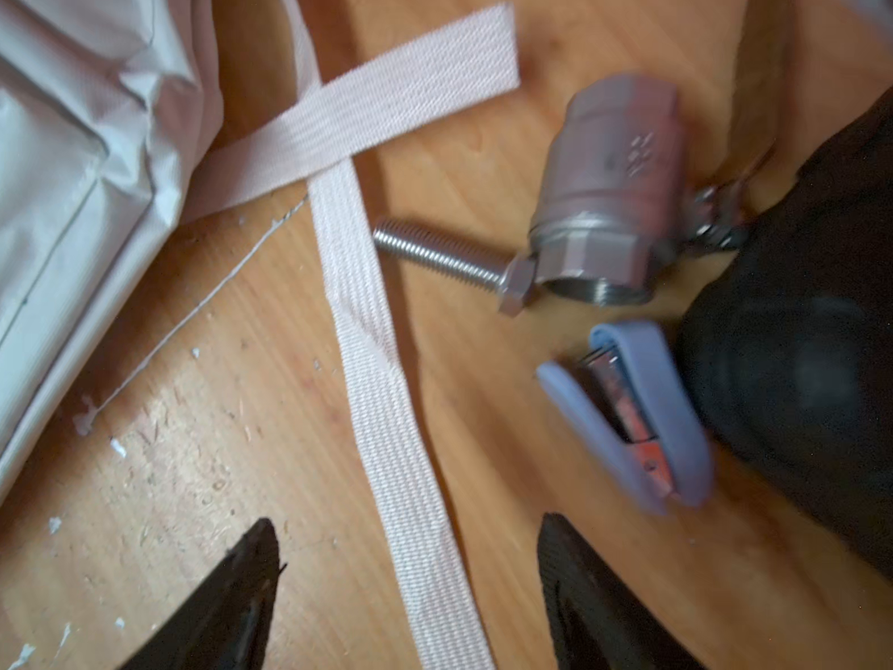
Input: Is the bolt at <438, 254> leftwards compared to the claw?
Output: nope
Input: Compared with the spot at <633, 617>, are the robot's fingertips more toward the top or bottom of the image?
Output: The robot's fingertips are closer to the top edge than the spot at <633, 617>.
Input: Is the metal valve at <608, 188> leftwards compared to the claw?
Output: nope
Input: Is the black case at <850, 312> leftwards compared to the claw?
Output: nope
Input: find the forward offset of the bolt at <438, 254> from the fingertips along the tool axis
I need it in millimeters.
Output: Still 83 millimeters.
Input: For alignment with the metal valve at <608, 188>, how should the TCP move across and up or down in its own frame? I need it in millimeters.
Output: Shift 62 millimeters to the right and 68 millimeters up.
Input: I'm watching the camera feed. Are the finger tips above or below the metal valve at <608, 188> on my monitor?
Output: In the photo, the finger tips are below the metal valve at <608, 188>.
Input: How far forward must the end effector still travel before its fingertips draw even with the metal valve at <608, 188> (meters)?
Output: 0.057 meters or so.
